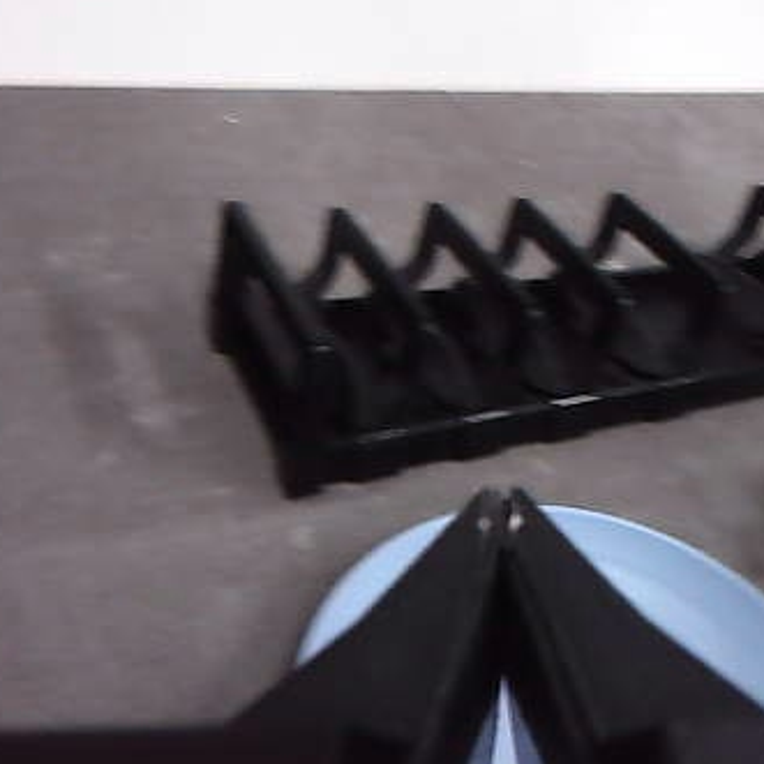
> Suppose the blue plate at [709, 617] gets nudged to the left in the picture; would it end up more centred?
yes
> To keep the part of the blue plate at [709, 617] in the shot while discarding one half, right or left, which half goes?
left
